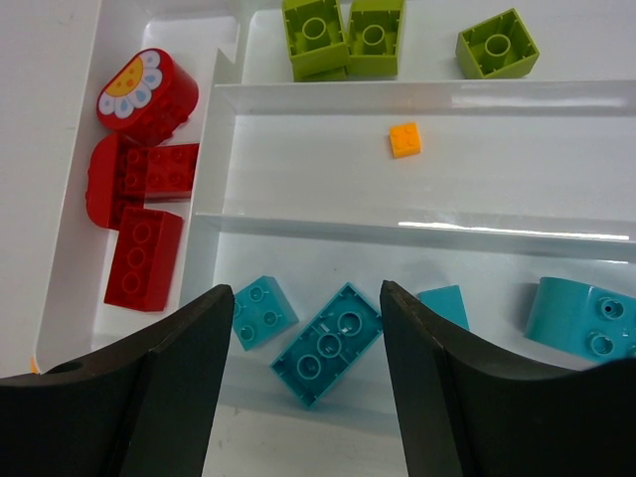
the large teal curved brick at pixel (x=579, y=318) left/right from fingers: right: 11.9 cm
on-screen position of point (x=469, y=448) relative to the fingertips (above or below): below
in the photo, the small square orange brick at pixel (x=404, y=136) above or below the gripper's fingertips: above
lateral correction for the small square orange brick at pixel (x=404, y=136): right: 5.6 cm
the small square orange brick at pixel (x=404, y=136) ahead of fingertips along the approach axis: 11.3 cm
